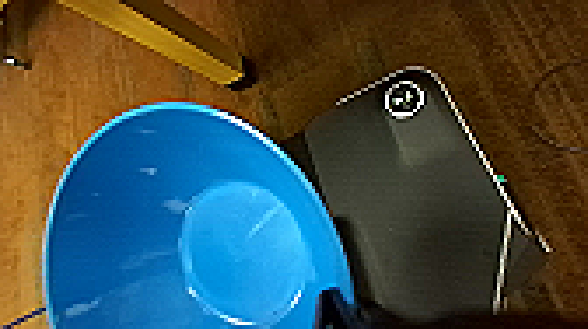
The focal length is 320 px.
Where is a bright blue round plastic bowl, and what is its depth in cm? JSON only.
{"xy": [194, 246], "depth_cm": 20.8}
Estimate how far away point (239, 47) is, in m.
1.006
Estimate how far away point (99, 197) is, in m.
0.183
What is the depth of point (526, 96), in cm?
62.9
